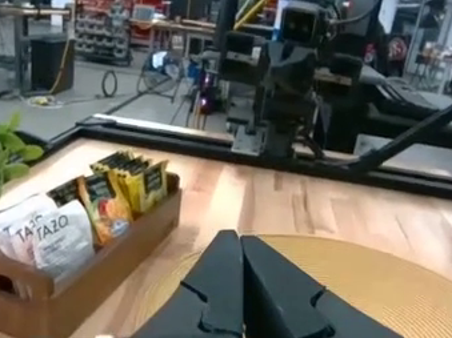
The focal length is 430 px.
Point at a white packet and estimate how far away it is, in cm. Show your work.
Position in the image: (63, 250)
Opposite edges: (48, 212), (75, 270)
Span in pixels = sqrt((75 - 48)^2 + (270 - 212)^2) = 64 px
Actual span ≈ 5.7 cm
Depth = focal length * actual span / span in pixels = 430 * 5.7 / 64 = 38.3 cm
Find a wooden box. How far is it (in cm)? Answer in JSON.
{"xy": [43, 317], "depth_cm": 33.9}
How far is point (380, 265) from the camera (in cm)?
53.0
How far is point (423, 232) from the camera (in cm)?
63.7
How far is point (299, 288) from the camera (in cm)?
7.5
